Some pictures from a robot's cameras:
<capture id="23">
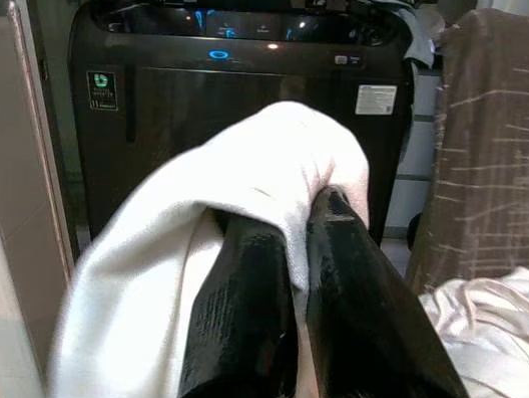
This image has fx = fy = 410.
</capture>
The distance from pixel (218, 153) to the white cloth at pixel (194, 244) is 0.021 metres.
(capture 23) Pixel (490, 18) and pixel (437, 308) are 0.272 metres apart.
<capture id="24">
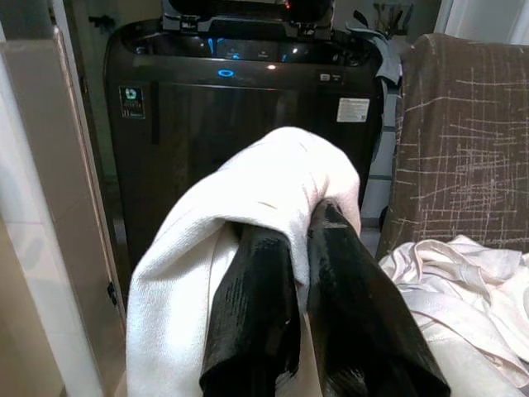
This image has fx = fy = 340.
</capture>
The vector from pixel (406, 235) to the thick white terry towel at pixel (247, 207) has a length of 0.388 metres.
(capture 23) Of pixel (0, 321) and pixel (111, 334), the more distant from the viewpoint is pixel (0, 321).
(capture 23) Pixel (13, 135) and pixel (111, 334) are 0.587 metres apart.
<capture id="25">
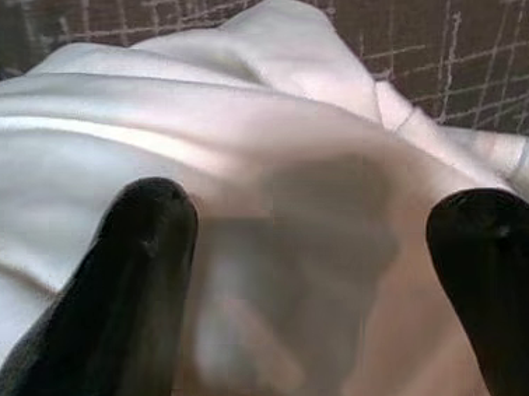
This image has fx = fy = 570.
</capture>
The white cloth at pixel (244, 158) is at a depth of 0.144 metres.
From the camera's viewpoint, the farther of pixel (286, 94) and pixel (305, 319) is pixel (286, 94).
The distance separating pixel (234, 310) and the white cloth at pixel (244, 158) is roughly 0.044 metres.
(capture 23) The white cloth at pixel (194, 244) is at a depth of 0.085 metres.
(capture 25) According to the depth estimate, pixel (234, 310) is 0.114 metres from the camera.
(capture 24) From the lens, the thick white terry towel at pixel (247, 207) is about 0.074 metres away.
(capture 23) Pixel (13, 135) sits 0.557 metres from the camera.
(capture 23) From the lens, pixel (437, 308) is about 0.355 metres away.
